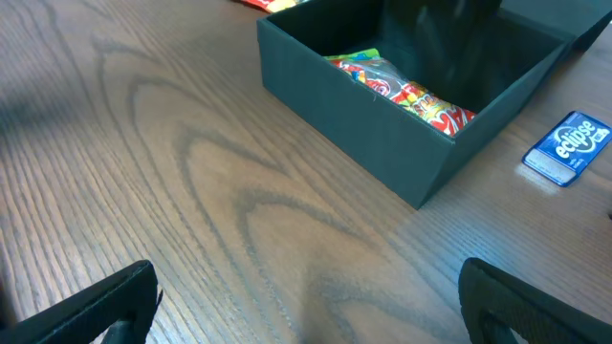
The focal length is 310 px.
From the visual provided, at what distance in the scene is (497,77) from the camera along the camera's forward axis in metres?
0.313

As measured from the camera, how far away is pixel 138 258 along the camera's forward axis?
0.217 metres

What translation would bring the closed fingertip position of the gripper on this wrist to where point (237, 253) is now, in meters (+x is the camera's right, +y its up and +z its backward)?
(-0.047, -0.025, -0.126)

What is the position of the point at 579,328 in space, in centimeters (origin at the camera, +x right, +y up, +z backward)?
(5.1, -2.9, -5.7)

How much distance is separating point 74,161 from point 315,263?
229 mm

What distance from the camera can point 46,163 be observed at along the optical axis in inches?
10.55

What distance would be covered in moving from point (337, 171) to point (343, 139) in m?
0.029

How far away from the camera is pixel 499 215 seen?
244 millimetres

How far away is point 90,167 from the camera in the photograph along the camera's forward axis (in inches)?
10.50

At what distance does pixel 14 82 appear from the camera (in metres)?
0.337

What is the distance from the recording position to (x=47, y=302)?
7.80 inches

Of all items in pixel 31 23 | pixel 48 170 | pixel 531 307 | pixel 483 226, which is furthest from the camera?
pixel 31 23

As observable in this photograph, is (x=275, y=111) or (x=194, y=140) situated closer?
(x=194, y=140)

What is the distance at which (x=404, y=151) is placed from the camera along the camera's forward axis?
22.5cm

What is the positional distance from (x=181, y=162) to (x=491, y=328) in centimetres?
25.2

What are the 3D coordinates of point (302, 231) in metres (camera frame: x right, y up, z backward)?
(0.000, -0.046, -0.233)

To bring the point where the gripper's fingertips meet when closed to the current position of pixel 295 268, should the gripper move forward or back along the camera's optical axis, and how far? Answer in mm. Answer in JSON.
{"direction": "forward", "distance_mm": 121}

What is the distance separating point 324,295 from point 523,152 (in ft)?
0.758

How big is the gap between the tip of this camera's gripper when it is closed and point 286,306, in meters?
0.118

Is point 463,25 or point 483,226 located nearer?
point 483,226

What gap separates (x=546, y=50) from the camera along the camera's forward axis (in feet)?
0.891

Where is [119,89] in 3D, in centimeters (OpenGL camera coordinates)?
(-19.9, 8.8, -33.3)

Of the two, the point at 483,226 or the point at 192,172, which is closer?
the point at 483,226

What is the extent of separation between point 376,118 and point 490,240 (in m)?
0.125

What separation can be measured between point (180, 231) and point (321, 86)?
16.1 cm

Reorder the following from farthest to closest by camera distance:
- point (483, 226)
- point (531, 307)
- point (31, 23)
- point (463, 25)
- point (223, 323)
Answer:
1. point (31, 23)
2. point (463, 25)
3. point (483, 226)
4. point (223, 323)
5. point (531, 307)

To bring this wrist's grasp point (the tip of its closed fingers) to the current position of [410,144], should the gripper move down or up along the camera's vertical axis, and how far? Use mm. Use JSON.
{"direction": "up", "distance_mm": 53}
